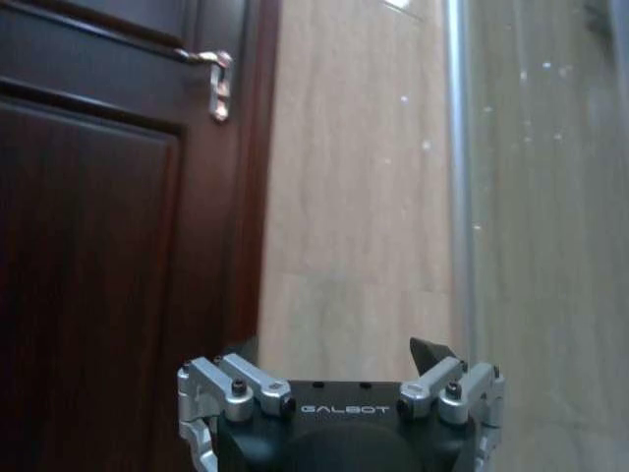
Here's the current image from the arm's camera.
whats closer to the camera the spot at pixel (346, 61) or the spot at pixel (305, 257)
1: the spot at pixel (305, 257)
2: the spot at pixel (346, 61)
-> 1: the spot at pixel (305, 257)
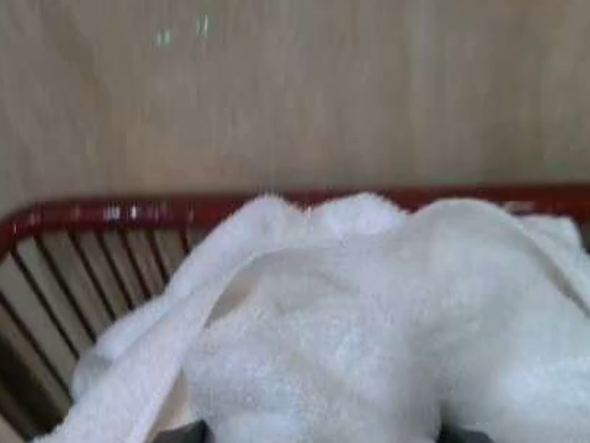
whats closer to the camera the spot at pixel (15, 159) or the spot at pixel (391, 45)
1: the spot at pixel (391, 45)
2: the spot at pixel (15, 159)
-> 1: the spot at pixel (391, 45)
